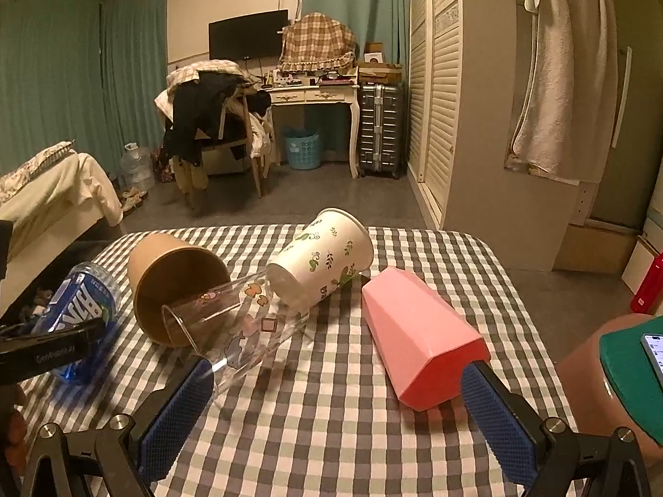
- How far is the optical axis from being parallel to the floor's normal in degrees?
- Around 59 deg
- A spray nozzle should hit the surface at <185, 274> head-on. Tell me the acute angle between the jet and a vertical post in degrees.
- Around 77 deg
